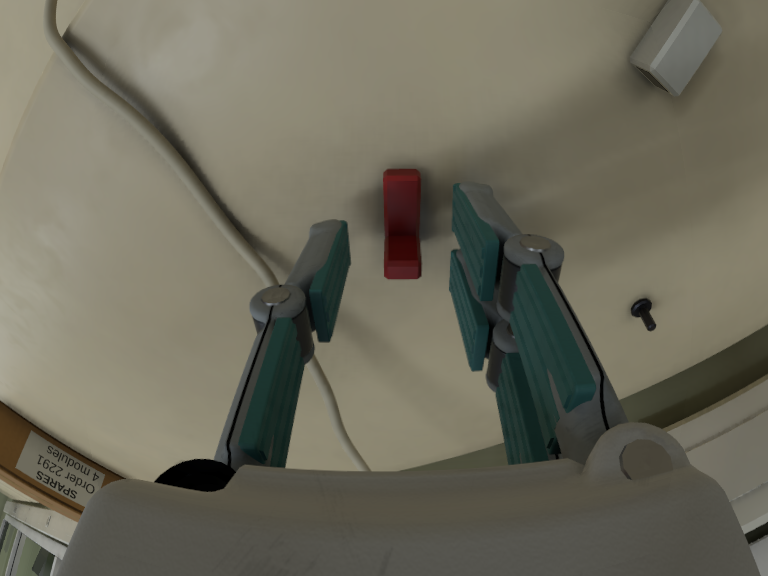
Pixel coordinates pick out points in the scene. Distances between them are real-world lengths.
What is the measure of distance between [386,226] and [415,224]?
11 millimetres

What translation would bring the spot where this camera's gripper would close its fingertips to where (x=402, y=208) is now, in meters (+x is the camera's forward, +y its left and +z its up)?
(0.018, -0.001, 0.022)

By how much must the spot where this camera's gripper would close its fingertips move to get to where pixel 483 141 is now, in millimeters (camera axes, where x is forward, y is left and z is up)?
(7, -32, 47)

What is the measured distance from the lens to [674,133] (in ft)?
0.411

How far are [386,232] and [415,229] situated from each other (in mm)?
12

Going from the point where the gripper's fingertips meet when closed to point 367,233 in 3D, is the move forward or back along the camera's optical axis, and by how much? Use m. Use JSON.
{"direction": "forward", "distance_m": 0.037}

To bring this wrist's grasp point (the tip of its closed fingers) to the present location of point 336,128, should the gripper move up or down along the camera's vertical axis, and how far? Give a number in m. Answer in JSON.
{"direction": "up", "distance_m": 0.050}

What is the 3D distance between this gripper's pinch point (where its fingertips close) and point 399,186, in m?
0.031

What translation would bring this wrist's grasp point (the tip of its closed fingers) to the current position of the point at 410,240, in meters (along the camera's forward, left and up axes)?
(0.022, -0.005, 0.010)

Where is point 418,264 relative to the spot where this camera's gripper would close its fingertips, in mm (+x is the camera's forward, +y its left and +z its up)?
(12, -7, 0)

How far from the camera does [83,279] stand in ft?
0.616

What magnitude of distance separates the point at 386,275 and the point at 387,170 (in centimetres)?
4.0

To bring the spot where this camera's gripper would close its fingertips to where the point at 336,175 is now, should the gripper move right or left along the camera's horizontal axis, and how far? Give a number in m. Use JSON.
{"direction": "left", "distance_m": 0.024}

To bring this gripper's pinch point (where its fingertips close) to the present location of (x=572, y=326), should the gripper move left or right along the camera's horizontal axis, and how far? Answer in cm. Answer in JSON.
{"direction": "right", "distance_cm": 2.7}

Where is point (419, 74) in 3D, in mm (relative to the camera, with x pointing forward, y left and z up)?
(121, -12, 73)

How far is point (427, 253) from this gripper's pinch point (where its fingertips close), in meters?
0.046

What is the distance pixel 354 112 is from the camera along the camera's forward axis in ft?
0.430

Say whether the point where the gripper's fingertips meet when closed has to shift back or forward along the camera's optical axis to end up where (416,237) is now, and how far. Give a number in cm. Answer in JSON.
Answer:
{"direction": "forward", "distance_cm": 2.3}

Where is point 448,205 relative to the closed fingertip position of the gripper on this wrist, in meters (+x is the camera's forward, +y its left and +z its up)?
(0.026, -0.021, 0.026)

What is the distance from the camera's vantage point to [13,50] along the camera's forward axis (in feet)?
0.756
